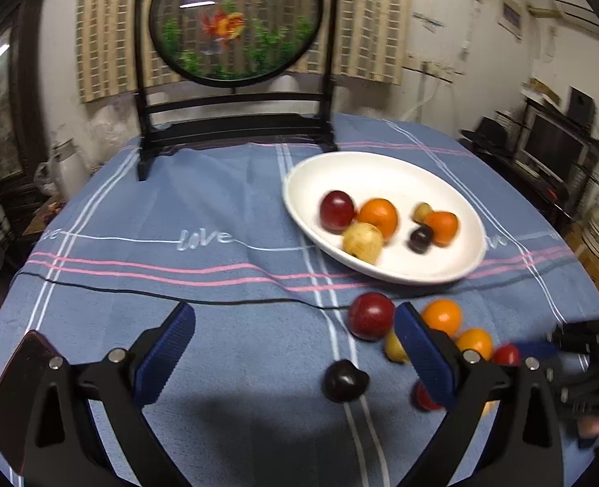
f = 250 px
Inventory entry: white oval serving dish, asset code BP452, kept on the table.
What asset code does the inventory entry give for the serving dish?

BP452

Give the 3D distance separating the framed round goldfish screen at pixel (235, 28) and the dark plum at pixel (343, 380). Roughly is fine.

478 millimetres

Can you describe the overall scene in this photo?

A table covered with a blue striped cloth holds a white oval dish with several round fruits, and more fruits lie on the cloth in front of it. A black gripper with blue pads reaches in from the bottom, and another dark gripper is visible at the right. Behind them are a round decorative panel in a black stand, a patterned curtain and a desk with a monitor.

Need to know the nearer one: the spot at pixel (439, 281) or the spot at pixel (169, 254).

the spot at pixel (439, 281)

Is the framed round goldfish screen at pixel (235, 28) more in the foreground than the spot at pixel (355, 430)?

no

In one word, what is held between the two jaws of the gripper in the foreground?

Nothing

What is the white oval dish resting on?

A blue tablecloth

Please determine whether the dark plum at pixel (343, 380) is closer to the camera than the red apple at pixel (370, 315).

yes

